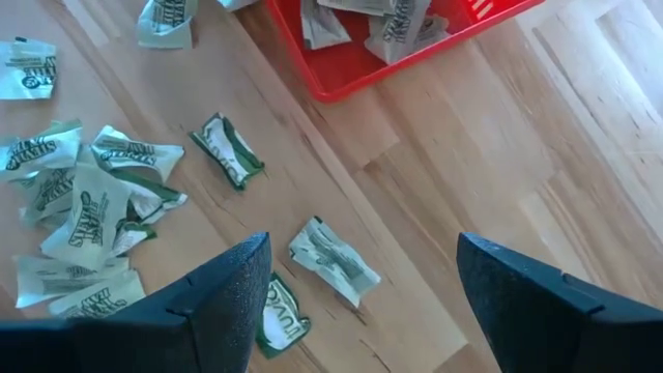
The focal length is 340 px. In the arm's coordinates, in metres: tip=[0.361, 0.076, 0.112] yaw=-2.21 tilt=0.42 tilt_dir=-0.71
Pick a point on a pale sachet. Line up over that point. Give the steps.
Pale sachet: at (325, 255)
Spot straight below the gripper: (345, 226)
Error right in the image ~ -0.014 m
Error up in the image ~ -0.019 m
Image right, in the arm's axes = (cos(yaw), sin(yaw)) = (cos(-2.21), sin(-2.21)) = (-0.597, -0.803)
Image up, in the arm's axes = (-sin(yaw), cos(yaw)) = (0.803, -0.597)
Move = error right * image right + error up * image up = -0.014 * (-0.597, -0.803) + (-0.019) * (0.803, -0.597) = (-0.007, 0.023) m
New position = tip + move = (0.361, 0.076) + (-0.007, 0.023) = (0.354, 0.099) m
Length of the move = sqrt((-0.007)**2 + 0.023**2) = 0.024 m
Lined up before the move (within 0.02 m)? 0.024 >= 0.02, so no
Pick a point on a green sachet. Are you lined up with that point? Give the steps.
Green sachet: at (220, 140)
Spot straight below the gripper: (345, 226)
Error right in the image ~ -0.083 m
Error up in the image ~ 0.056 m
Image right, in the arm's axes = (cos(yaw), sin(yaw)) = (cos(-2.21), sin(-2.21)) = (-0.597, -0.803)
Image up, in the arm's axes = (-sin(yaw), cos(yaw)) = (0.803, -0.597)
Move = error right * image right + error up * image up = -0.083 * (-0.597, -0.803) + 0.056 * (0.803, -0.597) = (0.095, 0.033) m
New position = tip + move = (0.361, 0.076) + (0.095, 0.033) = (0.456, 0.109) m
Length of the move = sqrt(0.095**2 + 0.033**2) = 0.101 m
Lined up (within 0.02 m)? 0.101 >= 0.02, so no
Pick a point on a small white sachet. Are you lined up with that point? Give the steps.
Small white sachet: at (95, 302)
Spot straight below the gripper: (345, 226)
Error right in the image ~ -0.156 m
Error up in the image ~ -0.046 m
Image right, in the arm's axes = (cos(yaw), sin(yaw)) = (cos(-2.21), sin(-2.21)) = (-0.597, -0.803)
Image up, in the arm's axes = (-sin(yaw), cos(yaw)) = (0.803, -0.597)
Move = error right * image right + error up * image up = -0.156 * (-0.597, -0.803) + (-0.046) * (0.803, -0.597) = (0.056, 0.153) m
New position = tip + move = (0.361, 0.076) + (0.056, 0.153) = (0.417, 0.229) m
Length of the move = sqrt(0.056**2 + 0.153**2) = 0.163 m
Lined up (within 0.02 m)? 0.163 >= 0.02, so no
